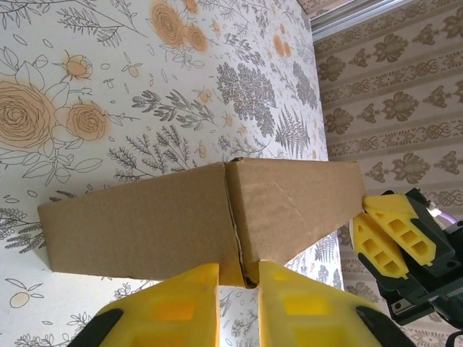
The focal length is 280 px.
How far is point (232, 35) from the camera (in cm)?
37.8
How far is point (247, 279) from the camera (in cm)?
9.6
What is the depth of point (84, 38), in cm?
20.3
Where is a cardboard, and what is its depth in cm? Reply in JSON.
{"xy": [236, 213], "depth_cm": 9.6}
